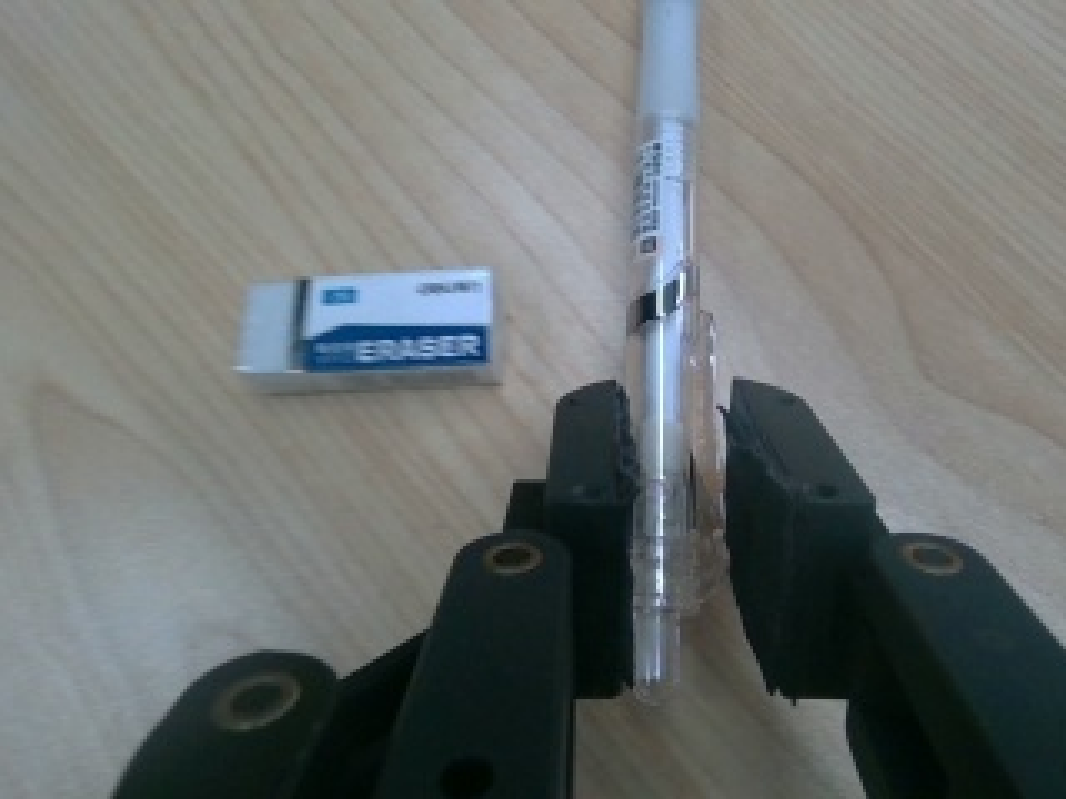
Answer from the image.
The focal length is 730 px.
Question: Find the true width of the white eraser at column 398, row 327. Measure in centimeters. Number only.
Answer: 1.9

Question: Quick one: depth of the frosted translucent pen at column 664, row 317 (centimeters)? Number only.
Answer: 10.0

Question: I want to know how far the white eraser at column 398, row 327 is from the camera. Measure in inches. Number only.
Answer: 4.7

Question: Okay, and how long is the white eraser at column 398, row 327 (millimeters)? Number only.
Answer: 43

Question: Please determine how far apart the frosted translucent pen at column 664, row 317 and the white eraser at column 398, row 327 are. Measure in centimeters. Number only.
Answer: 4.7

